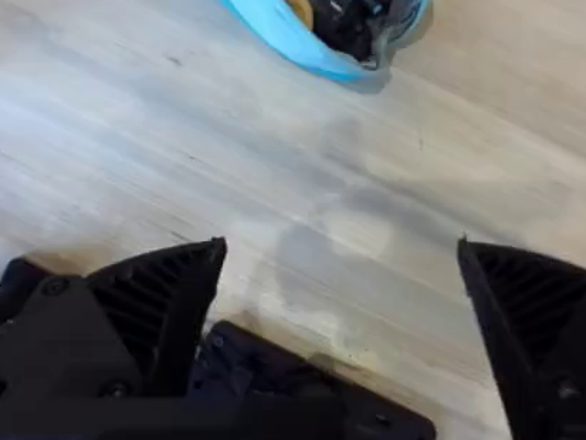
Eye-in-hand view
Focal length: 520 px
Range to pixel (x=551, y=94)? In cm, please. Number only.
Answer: 38.7
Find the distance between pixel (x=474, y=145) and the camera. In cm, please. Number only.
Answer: 39.7
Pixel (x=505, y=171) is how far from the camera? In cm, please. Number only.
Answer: 39.7
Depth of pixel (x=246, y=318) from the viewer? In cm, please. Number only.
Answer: 43.0
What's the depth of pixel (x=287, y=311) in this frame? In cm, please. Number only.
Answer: 42.6
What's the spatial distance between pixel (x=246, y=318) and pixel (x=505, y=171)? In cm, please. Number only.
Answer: 24.0
